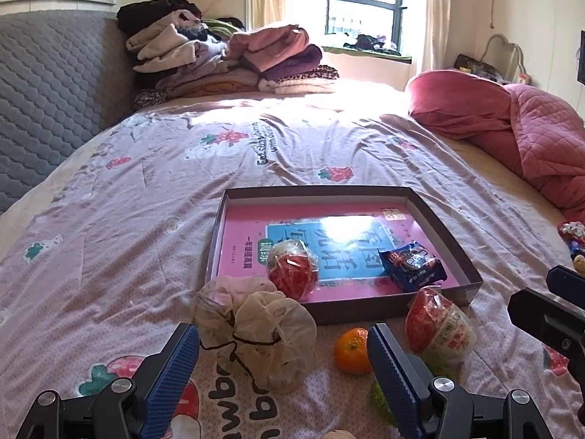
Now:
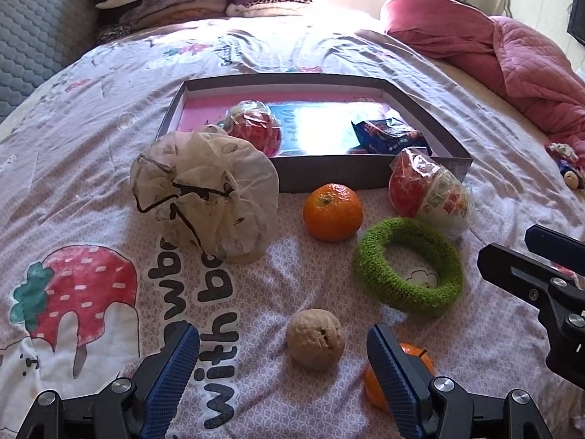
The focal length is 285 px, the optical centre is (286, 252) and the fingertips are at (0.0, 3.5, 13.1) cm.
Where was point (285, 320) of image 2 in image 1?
[316, 435]
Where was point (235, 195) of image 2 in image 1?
[282, 345]
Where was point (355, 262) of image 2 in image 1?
[372, 393]
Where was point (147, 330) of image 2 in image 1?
[208, 437]
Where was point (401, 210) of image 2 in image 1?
[413, 345]
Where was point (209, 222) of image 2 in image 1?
[262, 366]
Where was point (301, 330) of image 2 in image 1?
out of view
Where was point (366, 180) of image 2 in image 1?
[387, 312]
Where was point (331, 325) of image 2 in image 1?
out of view
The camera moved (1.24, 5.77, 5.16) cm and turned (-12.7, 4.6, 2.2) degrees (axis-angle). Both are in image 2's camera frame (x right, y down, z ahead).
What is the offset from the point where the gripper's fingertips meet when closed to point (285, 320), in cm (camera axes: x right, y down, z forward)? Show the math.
Match in image 1: (316, 435)
Lens distortion: too large to triangulate
Depth ~ 16.3 cm
Right of the camera = (x - centre x) * depth / focal length = (285 - 286) * 16.3 / 285 = -0.1 cm
Down from the camera = (y - centre y) * depth / focal length = (320 - 252) * 16.3 / 285 = 3.9 cm
Offset = (right, down, depth) - fingertips = (-0.1, 3.9, 16.3) - (0.0, 3.5, 13.1) = (-0.1, 0.4, 3.2) cm
Would the fingertips close on that exact spot? no
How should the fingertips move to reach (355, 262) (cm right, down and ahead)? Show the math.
Match in image 1: (372, 393)
Lens distortion: too large to triangulate
Depth ~ 17.7 cm
Right of the camera = (x - centre x) * depth / focal length = (355 - 286) * 17.7 / 285 = 4.3 cm
Down from the camera = (y - centre y) * depth / focal length = (262 - 252) * 17.7 / 285 = 0.6 cm
Offset = (right, down, depth) - fingertips = (4.3, 0.6, 17.7) - (0.0, 3.5, 13.1) = (4.3, -2.9, 4.6) cm
Would the fingertips close on that exact spot? no
